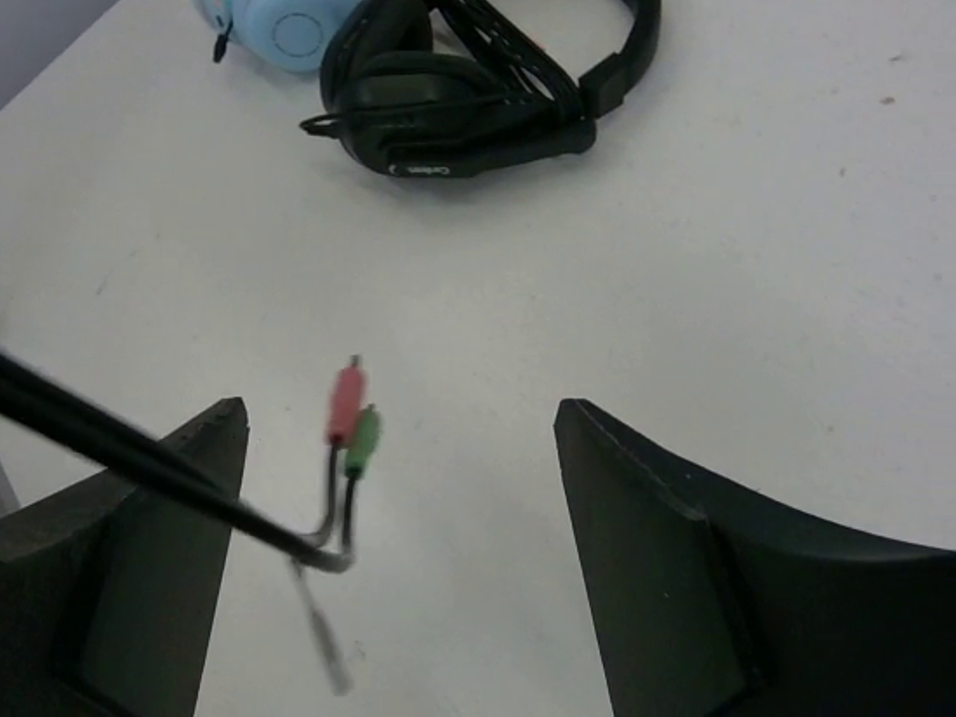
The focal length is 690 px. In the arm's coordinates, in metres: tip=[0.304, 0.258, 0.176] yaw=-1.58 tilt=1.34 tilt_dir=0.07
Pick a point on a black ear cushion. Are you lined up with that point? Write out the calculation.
Black ear cushion: pixel (393, 20)
Where the gripper would land, going straight down: (541, 540)
Error right in the image ≈ -0.042 m
Error up in the image ≈ 0.271 m
Image right, in the arm's axes = (cos(yaw), sin(yaw)) = (cos(-1.58), sin(-1.58)) = (-0.009, -1.000)
Image up, in the arm's axes = (-sin(yaw), cos(yaw)) = (1.000, -0.009)
Move = error right * image right + error up * image up = -0.042 * (-0.009, -1.000) + 0.271 * (1.000, -0.009) = (0.271, 0.040) m
Target = tip + move = (0.304, 0.258) + (0.271, 0.040) = (0.575, 0.298) m
Distance to move = sqrt(0.271^2 + 0.040^2) = 0.274 m
Lined up (within 0.02 m)? 0.274 >= 0.02, so no
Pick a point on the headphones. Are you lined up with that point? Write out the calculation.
Headphones: pixel (412, 112)
Where the gripper would land, going straight down: (541, 540)
Error right in the image ≈ -0.035 m
Error up in the image ≈ 0.204 m
Image right, in the arm's axes = (cos(yaw), sin(yaw)) = (cos(-1.58), sin(-1.58)) = (-0.009, -1.000)
Image up, in the arm's axes = (-sin(yaw), cos(yaw)) = (1.000, -0.009)
Move = error right * image right + error up * image up = -0.035 * (-0.009, -1.000) + 0.204 * (1.000, -0.009) = (0.204, 0.033) m
Target = tip + move = (0.304, 0.258) + (0.204, 0.033) = (0.508, 0.291) m
Distance to move = sqrt(0.204^2 + 0.033^2) = 0.207 m
Lined up (within 0.02 m)? 0.207 >= 0.02, so no
